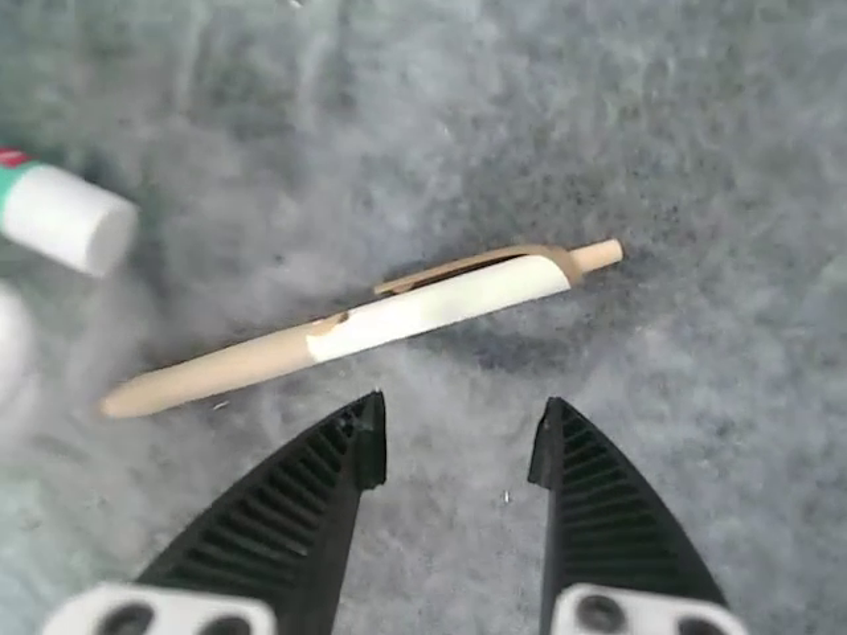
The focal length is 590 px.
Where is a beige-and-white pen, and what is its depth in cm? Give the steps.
Position in the image: (372, 322)
Edges: (104, 397), (620, 243)
Apparent size = √((620 − 104)² + (397 − 243)²) = 538 px
Real size ≈ 15.1 cm
Distance = focal length × real size / apparent size = 590 × 15.1 / 538 = 16.6 cm
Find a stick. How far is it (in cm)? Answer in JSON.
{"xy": [60, 218], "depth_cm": 14.7}
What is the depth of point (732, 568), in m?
0.167
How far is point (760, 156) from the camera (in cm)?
13.7
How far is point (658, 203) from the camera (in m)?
0.143
